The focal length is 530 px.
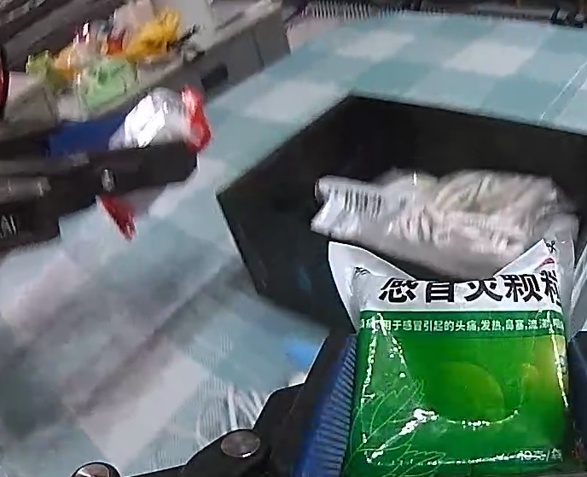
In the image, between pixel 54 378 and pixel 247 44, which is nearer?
pixel 54 378

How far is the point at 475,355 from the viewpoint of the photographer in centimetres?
10.8

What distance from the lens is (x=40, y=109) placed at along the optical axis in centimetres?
78.5

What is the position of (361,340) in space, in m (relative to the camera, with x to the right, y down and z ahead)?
(0.015, 0.023, 0.118)

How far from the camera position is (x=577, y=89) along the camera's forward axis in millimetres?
398

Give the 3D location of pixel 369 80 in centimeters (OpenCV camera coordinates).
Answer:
(7.0, -15.6, 50.2)

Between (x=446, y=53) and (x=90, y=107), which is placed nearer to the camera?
(x=446, y=53)

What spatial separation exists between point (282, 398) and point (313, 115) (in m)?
0.40

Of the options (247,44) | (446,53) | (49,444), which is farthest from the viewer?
(247,44)

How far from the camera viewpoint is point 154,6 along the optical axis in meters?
1.16

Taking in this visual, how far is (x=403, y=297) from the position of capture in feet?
0.39

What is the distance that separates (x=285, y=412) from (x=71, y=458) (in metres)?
0.23

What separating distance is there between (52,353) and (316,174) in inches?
8.49

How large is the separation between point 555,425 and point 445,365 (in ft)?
0.09

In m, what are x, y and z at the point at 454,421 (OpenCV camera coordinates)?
(0.032, 0.039, 0.103)

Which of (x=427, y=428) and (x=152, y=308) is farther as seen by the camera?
(x=152, y=308)

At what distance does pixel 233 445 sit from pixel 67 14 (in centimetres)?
199.4

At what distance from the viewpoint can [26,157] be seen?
22.9 centimetres

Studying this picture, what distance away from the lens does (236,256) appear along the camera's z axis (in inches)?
13.55

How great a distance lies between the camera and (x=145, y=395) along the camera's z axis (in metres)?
0.28

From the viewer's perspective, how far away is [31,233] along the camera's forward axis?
0.516 feet

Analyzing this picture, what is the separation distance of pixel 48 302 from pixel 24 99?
1.768ft

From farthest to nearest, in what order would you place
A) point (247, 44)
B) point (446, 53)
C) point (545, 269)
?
point (247, 44) → point (446, 53) → point (545, 269)
